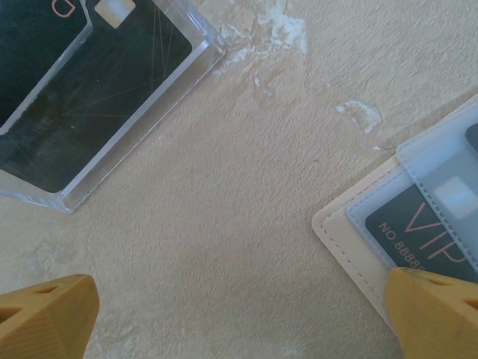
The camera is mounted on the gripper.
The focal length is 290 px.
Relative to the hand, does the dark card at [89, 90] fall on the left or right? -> I'd say left.
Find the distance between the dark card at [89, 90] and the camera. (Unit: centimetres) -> It's 10.6 cm away.
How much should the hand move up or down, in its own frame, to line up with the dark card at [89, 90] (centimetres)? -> Move 5.4 cm up.
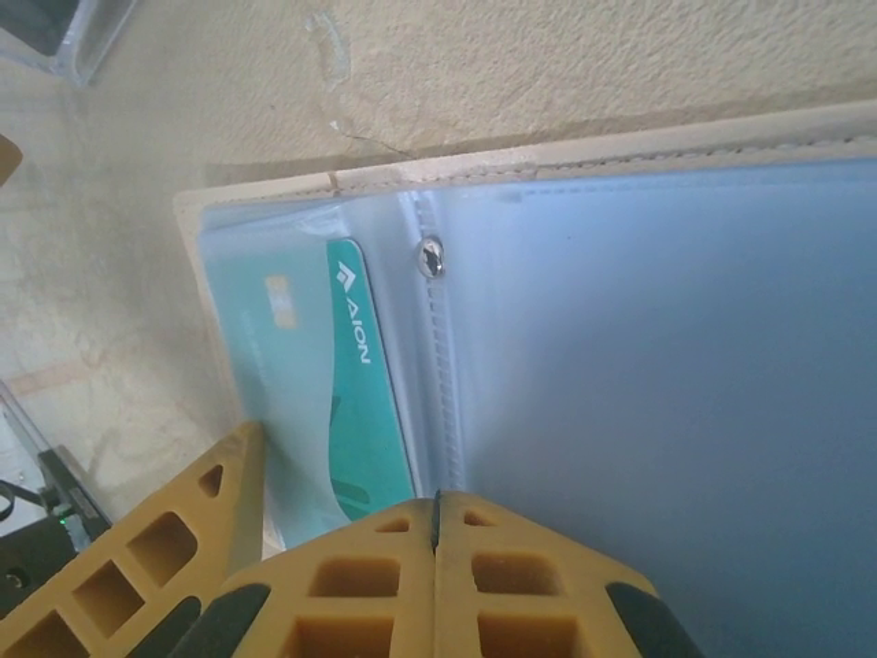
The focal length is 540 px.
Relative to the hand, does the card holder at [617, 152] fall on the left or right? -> I'd say right.
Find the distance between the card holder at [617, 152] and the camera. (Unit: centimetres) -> It's 6.7 cm away.
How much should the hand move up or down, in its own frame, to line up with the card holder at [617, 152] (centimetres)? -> Move 6.2 cm up.
